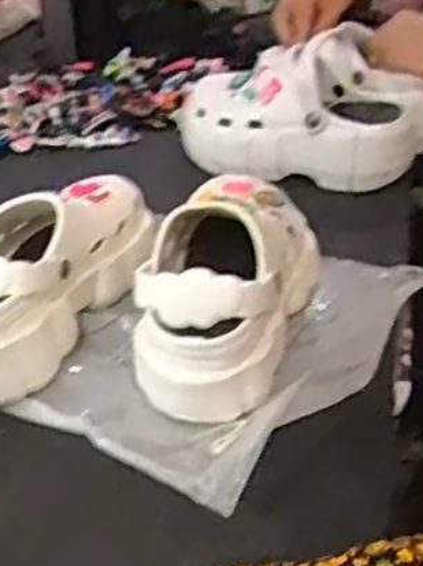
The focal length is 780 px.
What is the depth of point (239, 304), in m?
0.55
